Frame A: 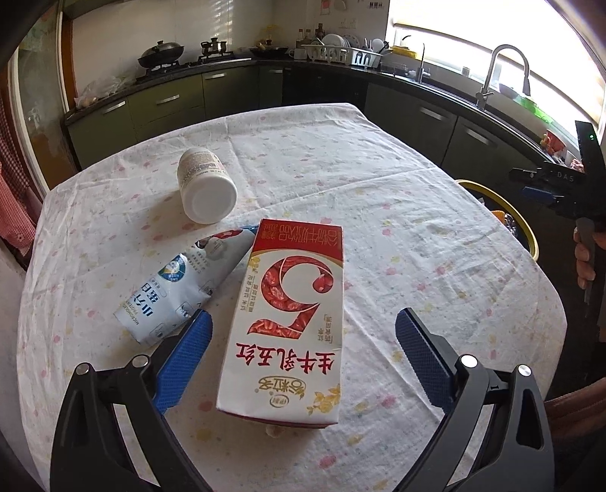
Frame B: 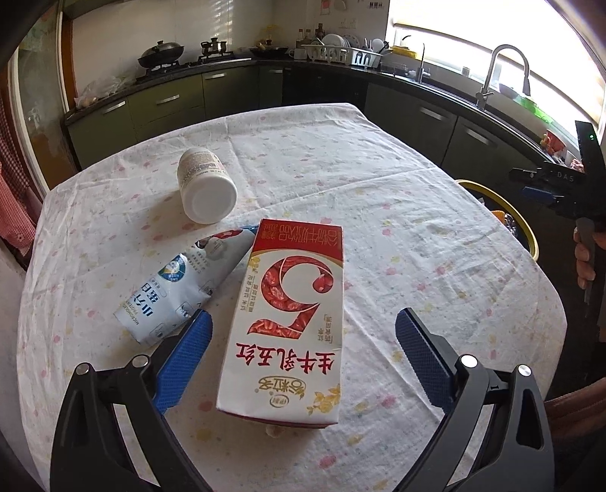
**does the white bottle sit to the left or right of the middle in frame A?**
left

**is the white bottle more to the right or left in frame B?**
left

